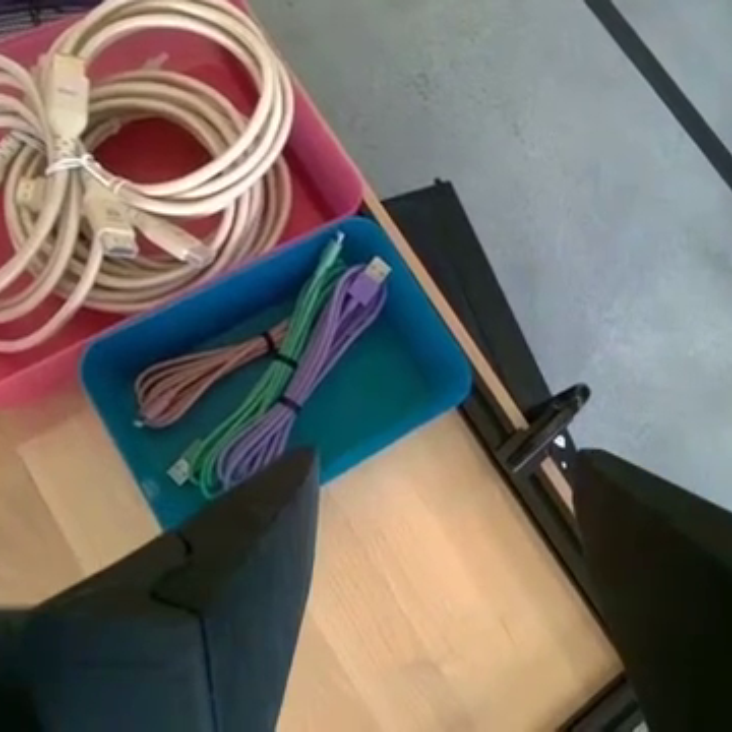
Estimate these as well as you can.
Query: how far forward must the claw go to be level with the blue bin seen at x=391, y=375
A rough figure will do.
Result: 31 cm in the pointing direction.
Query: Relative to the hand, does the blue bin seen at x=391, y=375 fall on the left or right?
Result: It's left for the blue bin seen at x=391, y=375.
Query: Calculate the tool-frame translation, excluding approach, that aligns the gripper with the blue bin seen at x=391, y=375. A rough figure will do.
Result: Move the gripper 1 cm to the left and 10 cm down.
